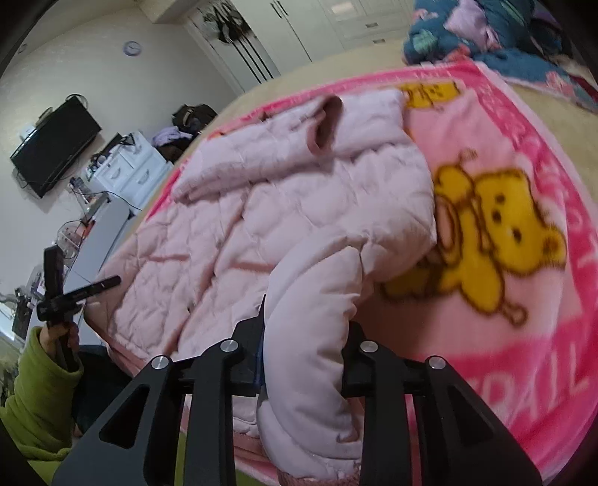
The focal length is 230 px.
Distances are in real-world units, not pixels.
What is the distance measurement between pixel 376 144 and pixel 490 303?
0.232 metres

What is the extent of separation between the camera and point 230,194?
0.395 m

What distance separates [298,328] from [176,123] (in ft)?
8.607

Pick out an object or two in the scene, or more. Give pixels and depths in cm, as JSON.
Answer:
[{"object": "sleeve", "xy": [310, 337], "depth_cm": 7.3}]

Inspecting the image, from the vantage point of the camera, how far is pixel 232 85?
9.245 ft

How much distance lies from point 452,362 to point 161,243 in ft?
1.617

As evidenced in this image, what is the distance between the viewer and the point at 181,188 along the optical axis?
17.61 inches

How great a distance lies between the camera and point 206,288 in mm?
270

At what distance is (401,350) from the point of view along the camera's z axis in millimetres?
152

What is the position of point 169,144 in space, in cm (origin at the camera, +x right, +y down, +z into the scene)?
(-107.6, -85.0, 157.9)

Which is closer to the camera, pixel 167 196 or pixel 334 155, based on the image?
pixel 334 155

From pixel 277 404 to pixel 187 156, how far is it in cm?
110.7

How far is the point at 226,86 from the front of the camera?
2.761 meters

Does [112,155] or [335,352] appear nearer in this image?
[335,352]

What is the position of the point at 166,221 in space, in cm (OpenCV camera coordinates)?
(-29.3, -5.4, 45.5)

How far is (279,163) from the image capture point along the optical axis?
1.040 feet

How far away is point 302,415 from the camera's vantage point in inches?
2.39

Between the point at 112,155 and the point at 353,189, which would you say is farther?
the point at 112,155
